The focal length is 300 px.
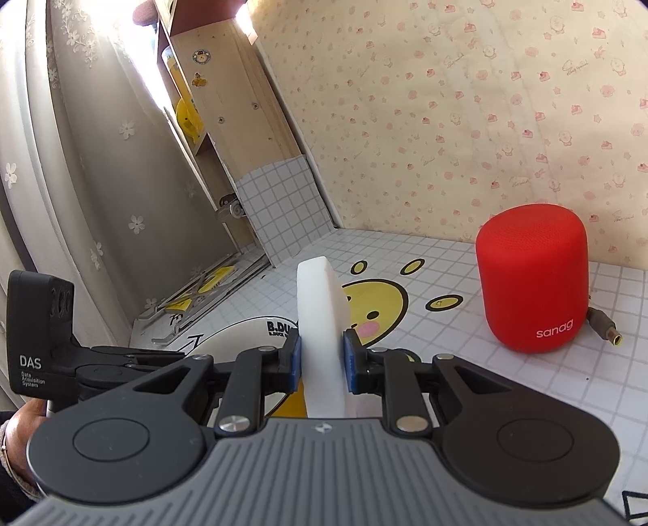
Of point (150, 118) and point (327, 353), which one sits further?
point (150, 118)

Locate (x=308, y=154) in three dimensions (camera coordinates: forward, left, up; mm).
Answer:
(493, 29, 187)

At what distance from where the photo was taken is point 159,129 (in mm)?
523

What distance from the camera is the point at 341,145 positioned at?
1.339 feet

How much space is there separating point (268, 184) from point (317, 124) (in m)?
0.128

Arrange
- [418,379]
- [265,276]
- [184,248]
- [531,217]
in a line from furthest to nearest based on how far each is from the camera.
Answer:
[184,248]
[265,276]
[531,217]
[418,379]

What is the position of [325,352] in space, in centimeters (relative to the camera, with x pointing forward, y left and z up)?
(12.2, 0.0, -3.7)

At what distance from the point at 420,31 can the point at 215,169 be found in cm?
53.4

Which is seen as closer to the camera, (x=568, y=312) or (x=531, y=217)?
(x=568, y=312)

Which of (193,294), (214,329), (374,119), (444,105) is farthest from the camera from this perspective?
(193,294)

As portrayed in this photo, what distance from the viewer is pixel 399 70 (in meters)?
0.255

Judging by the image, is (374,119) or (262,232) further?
(262,232)

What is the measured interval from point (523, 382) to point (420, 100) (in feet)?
0.869

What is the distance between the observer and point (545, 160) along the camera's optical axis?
193 millimetres

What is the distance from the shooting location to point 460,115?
0.239m

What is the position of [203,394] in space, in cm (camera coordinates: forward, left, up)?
(7.3, 3.3, -3.6)

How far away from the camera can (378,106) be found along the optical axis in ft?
1.016

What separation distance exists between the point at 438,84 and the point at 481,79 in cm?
4.6

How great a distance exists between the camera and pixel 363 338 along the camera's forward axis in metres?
0.258

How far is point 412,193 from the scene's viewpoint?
363 millimetres

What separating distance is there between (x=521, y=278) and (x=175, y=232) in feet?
2.076

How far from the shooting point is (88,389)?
0.399ft

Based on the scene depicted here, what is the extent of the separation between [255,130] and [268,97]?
66 mm
